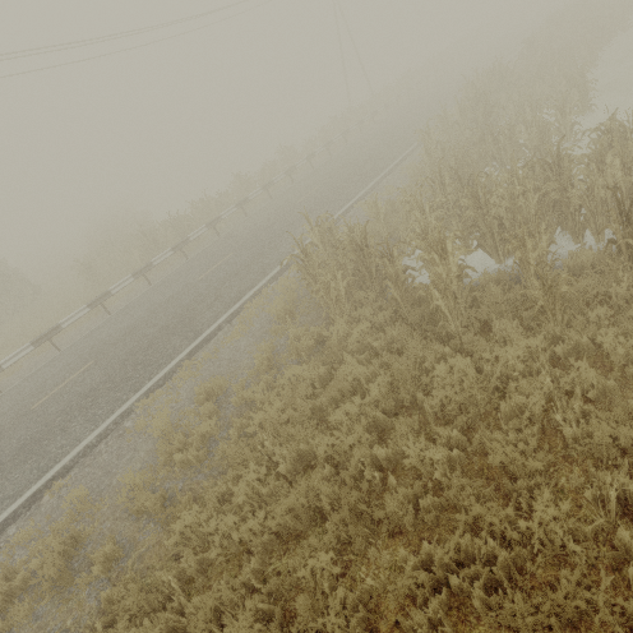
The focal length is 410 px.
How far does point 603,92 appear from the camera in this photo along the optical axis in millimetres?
15577

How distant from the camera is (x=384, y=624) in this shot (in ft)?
13.6

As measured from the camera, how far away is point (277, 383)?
24.2 feet

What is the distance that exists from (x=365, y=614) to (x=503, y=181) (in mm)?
7214

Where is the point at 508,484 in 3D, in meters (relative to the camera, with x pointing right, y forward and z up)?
(2.06, 4.38, -1.77)

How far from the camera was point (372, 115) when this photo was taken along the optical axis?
91.4 feet

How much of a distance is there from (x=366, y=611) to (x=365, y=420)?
223cm

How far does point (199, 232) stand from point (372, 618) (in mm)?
17323

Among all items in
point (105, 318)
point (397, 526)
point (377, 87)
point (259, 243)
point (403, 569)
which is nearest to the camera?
point (403, 569)

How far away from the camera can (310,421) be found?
637 cm

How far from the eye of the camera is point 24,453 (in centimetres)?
970

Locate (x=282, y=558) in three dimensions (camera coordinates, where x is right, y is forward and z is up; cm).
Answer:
(-38, 529, -290)

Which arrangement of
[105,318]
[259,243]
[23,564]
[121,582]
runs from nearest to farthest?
[121,582] < [23,564] < [259,243] < [105,318]

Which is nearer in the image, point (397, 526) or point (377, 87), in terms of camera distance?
point (397, 526)

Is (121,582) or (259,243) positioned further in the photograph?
(259,243)

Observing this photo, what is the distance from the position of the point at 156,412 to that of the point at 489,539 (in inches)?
274

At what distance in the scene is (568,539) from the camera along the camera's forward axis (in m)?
3.84

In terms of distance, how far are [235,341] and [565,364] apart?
7145 millimetres

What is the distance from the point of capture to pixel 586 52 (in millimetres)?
17048

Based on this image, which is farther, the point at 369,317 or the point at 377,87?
the point at 377,87

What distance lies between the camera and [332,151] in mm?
27030

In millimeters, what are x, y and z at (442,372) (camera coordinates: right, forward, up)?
(1833, 5873, -783)

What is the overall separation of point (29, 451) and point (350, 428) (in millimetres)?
7713
